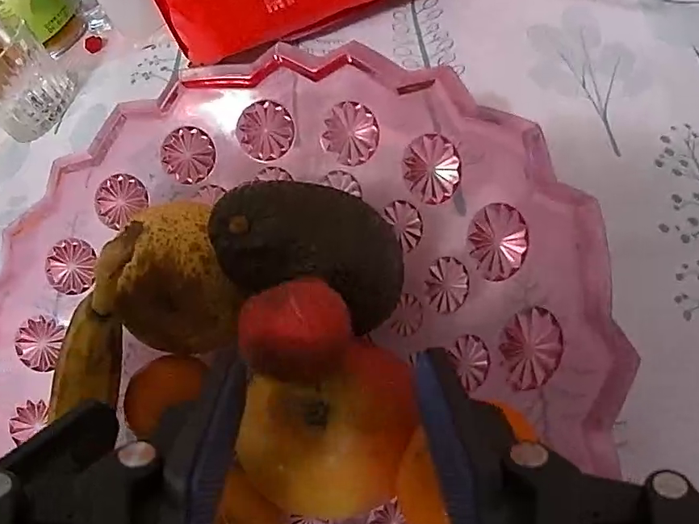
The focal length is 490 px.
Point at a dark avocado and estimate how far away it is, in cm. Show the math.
Pixel: (272, 234)
Endpoints: (213, 209), (402, 283)
Size in pixels = sqrt((402 - 213)**2 + (283 - 209)**2) = 203 px
True size ~ 7.3 cm
Distance = focal length * true size / size in pixels = 490 * 7.3 / 203 = 17.6 cm
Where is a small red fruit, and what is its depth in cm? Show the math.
Pixel: (295, 329)
Endpoints: (238, 330), (351, 330)
Size in pixels = 351 - 238 = 113 px
True size ~ 3.5 cm
Distance = focal length * true size / size in pixels = 490 * 3.5 / 113 = 15.2 cm
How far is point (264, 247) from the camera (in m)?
0.162
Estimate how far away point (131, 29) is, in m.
0.388
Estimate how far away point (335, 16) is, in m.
0.306
